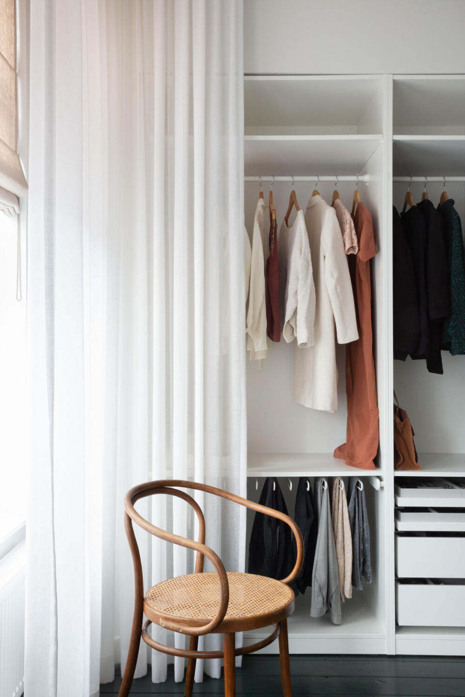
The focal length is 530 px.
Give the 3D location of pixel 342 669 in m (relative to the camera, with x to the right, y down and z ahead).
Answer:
(0.44, 1.28, 2.10)

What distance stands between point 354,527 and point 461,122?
2.06 metres

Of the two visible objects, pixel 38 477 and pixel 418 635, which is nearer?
pixel 38 477

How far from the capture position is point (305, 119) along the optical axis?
2629 mm

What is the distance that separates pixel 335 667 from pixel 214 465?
965 mm

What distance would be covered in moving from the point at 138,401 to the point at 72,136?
3.06 ft

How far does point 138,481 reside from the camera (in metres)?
1.96

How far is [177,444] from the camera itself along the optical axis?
199 centimetres

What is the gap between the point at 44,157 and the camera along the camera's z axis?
4.91 ft

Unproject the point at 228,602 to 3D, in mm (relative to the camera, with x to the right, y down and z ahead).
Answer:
(-10, 714, 1474)

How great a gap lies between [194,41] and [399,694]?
2.55m

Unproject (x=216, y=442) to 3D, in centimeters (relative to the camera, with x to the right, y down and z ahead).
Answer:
(-6, 37, 205)

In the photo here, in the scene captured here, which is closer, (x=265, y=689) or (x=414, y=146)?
(x=265, y=689)

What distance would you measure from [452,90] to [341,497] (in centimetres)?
183

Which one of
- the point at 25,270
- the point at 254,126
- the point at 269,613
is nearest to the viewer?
the point at 269,613

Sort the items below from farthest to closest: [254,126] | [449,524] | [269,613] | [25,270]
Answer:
[254,126] → [449,524] → [25,270] → [269,613]

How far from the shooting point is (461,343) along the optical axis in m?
2.31

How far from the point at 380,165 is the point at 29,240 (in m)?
1.51

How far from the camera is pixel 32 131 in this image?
4.87 ft

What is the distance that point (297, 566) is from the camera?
5.37ft

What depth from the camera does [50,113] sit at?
1.51 metres

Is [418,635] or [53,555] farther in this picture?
[418,635]

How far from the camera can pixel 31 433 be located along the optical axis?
1501mm
